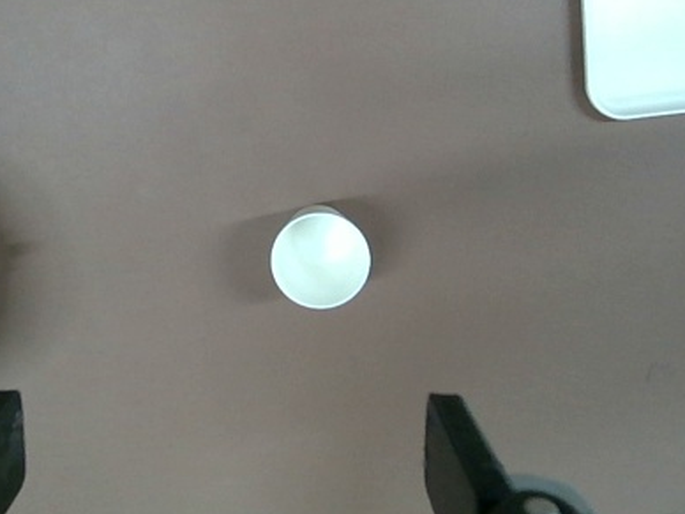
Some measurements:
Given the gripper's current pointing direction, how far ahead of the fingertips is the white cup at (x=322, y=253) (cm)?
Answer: 39.8
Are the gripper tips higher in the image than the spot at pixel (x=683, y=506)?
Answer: Yes
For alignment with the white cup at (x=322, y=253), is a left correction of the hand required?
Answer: No
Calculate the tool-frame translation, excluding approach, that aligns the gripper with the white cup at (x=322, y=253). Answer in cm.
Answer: right by 5.5; down by 4.0
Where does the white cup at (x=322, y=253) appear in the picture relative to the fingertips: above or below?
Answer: Above
